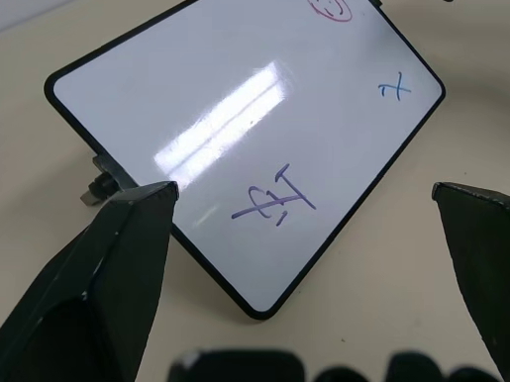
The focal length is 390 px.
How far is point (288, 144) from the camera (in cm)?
29.4
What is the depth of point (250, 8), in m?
0.321
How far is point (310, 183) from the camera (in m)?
0.292
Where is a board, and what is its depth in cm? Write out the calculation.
Location: (273, 93)
Edges: (173, 8), (357, 206)
Apparent span = √((357 - 173)² + (206 - 8)²) = 270 px
Physical span ≈ 20.6 cm
Depth = focal length · physical span / apparent span = 390 · 20.6 / 270 = 29.8 cm
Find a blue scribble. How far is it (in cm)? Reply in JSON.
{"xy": [399, 88], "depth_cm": 36.9}
